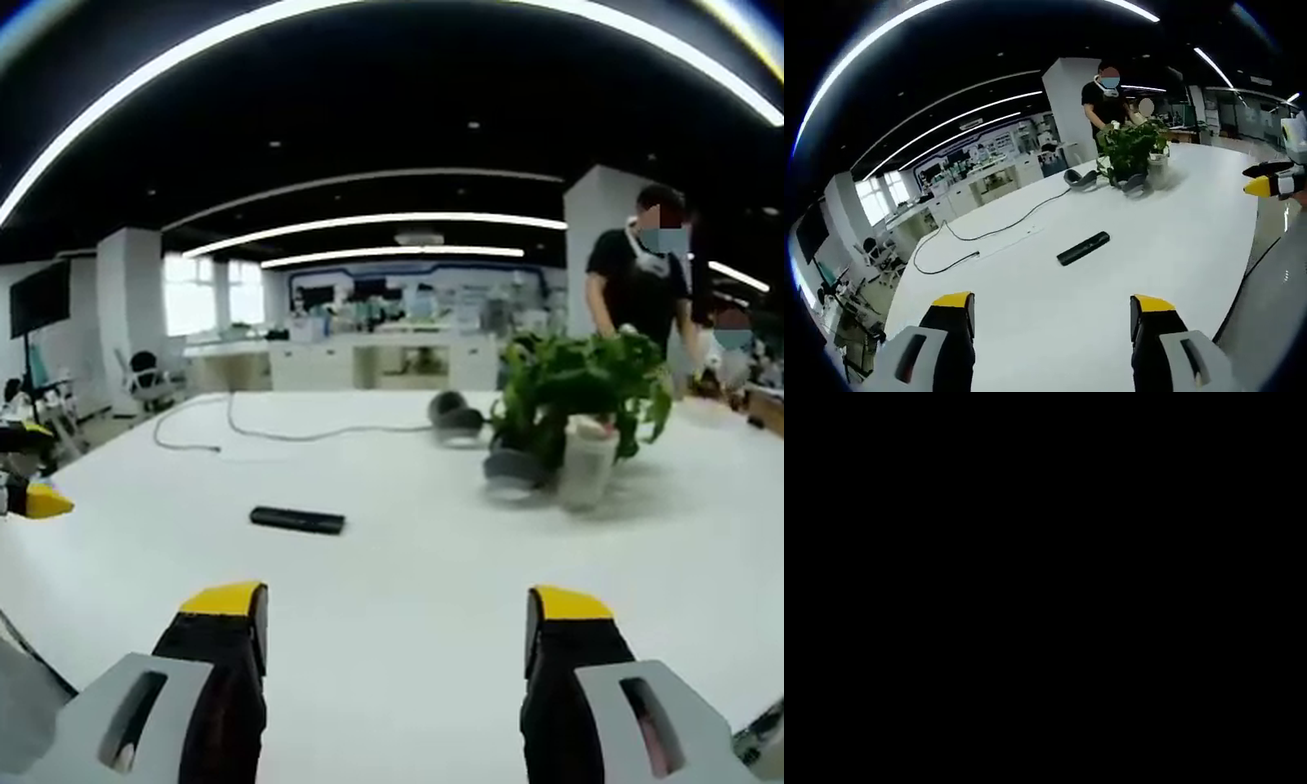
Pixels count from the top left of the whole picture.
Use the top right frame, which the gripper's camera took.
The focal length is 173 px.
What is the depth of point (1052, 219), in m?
0.637
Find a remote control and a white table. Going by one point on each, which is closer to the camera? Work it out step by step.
Remote control: pixel (1083, 247), depth ≈ 43.6 cm
White table: pixel (1029, 310), depth ≈ 31.5 cm
Depths: 31.5 < 43.6
Closer to the camera: white table
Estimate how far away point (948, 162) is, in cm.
379.0
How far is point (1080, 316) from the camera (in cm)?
27.5
